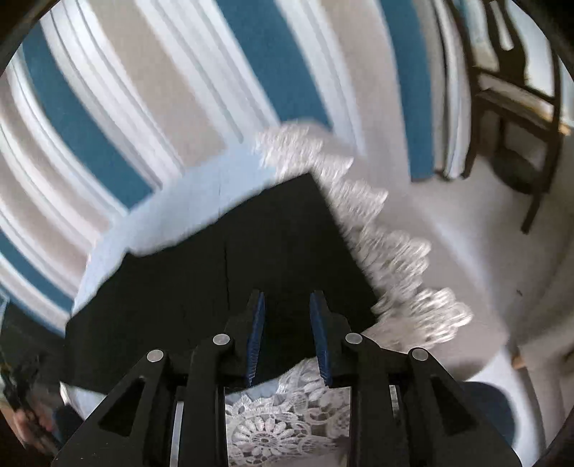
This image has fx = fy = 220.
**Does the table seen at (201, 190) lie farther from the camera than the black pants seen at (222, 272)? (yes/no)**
yes

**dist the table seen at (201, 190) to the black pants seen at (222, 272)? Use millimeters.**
253

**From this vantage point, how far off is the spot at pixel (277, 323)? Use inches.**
6.6

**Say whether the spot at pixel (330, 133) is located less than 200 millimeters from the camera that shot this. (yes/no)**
no

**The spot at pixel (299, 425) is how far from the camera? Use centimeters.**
12.2

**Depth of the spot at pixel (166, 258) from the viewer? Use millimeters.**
281

